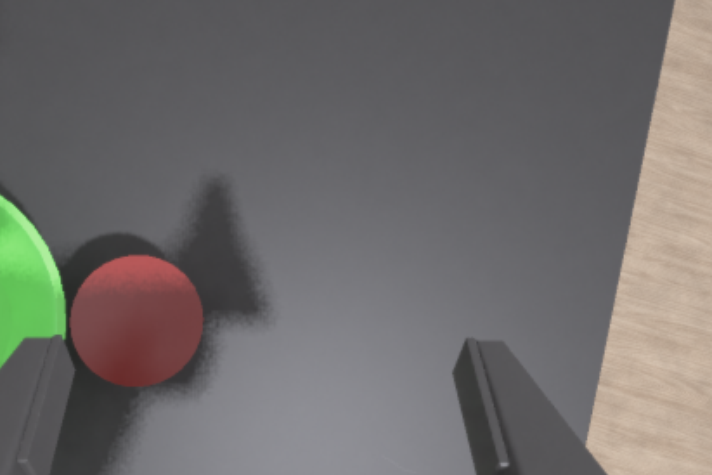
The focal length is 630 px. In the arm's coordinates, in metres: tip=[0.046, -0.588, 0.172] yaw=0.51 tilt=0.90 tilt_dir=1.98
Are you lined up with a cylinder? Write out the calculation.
Cylinder: at (135, 321)
Going straight down, the gripper lands at: (216, 327)
Offset right in the picture ≈ -0.032 m
Offset up in the picture ≈ 0.003 m
Picture right, in the arm's axes = (cos(yaw), sin(yaw)) = (cos(0.51), sin(0.51)) = (0.873, 0.488)
Picture up, in the arm's axes = (-sin(yaw), cos(yaw)) = (-0.488, 0.873)
Move = offset right × picture right + offset up × picture up = -0.032 × (0.873, 0.488) + 0.003 × (-0.488, 0.873) = (-0.029, -0.013) m
Goal = tip + move = (0.046, -0.588) + (-0.029, -0.013) = (0.017, -0.601) m
Distance to move = √((-0.029)² + (-0.013)²) = 0.032 m
Lined up (within 0.02 m)? 0.032 ≥ 0.02, so no
